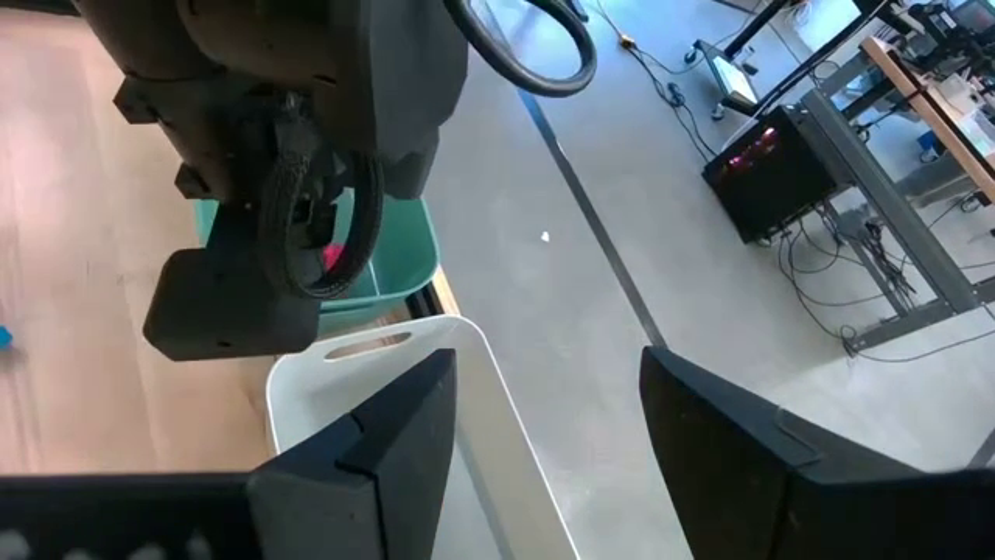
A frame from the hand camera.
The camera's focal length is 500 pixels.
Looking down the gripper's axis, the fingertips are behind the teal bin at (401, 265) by 0.274 metres.
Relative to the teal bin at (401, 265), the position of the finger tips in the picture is lower.
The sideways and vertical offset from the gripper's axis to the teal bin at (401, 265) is 0.092 metres left and 0.070 metres down.
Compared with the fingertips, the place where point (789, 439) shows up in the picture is lower.
